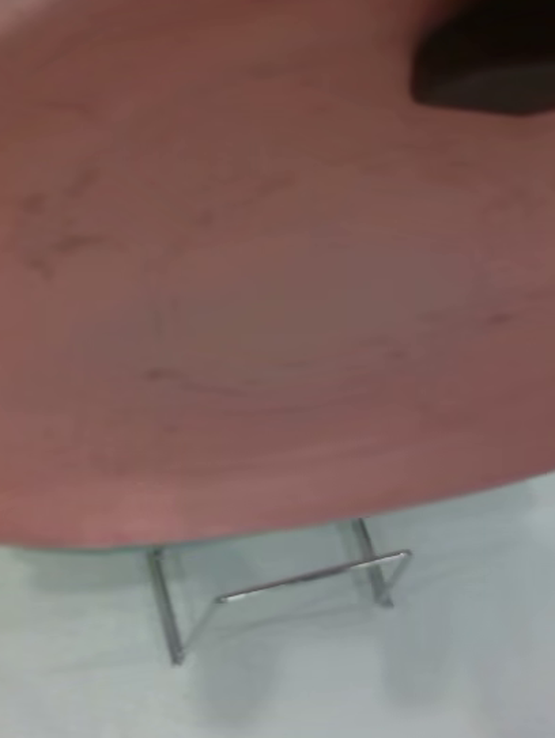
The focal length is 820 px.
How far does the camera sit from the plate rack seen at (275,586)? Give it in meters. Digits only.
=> 0.349
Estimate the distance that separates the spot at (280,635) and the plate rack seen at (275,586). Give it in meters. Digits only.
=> 0.019
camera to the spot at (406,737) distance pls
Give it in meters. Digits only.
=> 0.329
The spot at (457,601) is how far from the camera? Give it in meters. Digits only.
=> 0.351
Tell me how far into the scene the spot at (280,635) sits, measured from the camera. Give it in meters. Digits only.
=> 0.342
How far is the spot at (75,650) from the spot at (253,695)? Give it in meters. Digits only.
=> 0.073
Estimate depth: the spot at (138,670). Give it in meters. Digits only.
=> 0.333
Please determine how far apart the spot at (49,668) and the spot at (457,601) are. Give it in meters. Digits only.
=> 0.168
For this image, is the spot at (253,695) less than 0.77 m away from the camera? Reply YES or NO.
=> YES
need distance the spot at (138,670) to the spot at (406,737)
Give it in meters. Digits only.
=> 0.108
